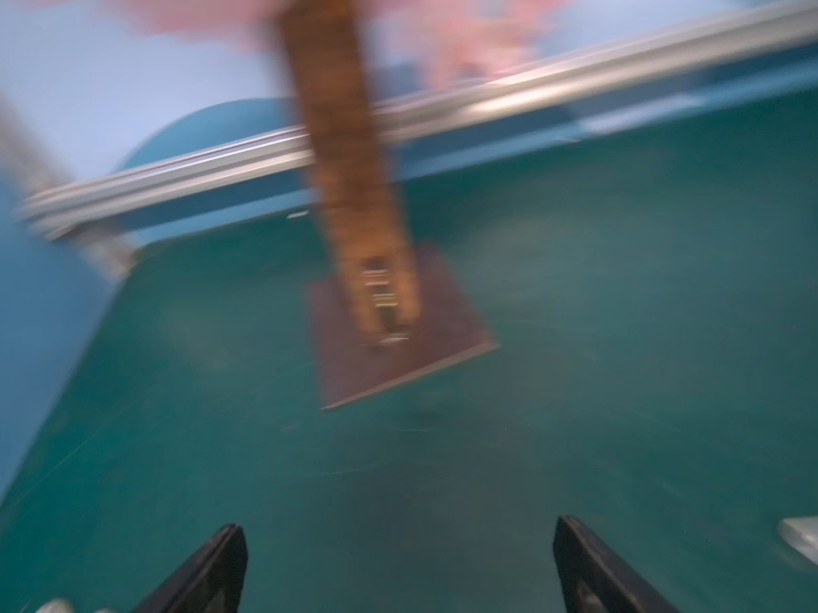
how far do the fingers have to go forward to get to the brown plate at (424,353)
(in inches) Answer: 6.7
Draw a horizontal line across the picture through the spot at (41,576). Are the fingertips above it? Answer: yes
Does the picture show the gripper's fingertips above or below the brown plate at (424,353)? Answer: below
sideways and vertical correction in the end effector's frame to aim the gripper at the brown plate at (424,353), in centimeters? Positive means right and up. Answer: [2.2, -4.6]
